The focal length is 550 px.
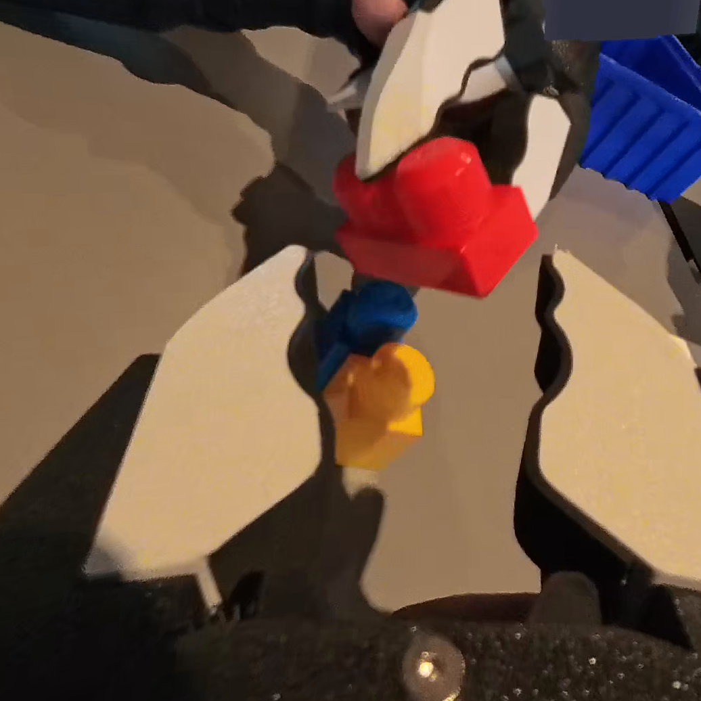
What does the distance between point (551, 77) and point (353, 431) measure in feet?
0.534

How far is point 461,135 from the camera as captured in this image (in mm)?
225

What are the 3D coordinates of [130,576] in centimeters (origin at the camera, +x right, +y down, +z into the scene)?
(-2.3, 2.4, 6.8)

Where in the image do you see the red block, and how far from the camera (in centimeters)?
(432, 220), 14.7 centimeters

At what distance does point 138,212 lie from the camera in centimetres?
27.1

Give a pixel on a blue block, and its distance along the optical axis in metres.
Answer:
(369, 319), 0.219 metres

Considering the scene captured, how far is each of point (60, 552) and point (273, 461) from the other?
0.082 feet

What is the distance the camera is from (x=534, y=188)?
0.645ft

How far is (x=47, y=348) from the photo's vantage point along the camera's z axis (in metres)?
0.223

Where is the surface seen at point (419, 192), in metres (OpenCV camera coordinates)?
(0.020, -0.044, 0.144)

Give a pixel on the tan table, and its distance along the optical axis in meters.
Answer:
[24, 199], 0.252 meters

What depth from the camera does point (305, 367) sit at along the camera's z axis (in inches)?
4.11

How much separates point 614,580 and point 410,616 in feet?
0.559

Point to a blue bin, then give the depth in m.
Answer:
(657, 116), 0.456 m

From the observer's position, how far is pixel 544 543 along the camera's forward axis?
74 millimetres

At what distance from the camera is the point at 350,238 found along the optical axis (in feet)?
0.589

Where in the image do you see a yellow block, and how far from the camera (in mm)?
[379,403], 205 mm

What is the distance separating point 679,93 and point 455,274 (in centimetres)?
61.2

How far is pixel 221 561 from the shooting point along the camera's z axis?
0.069m
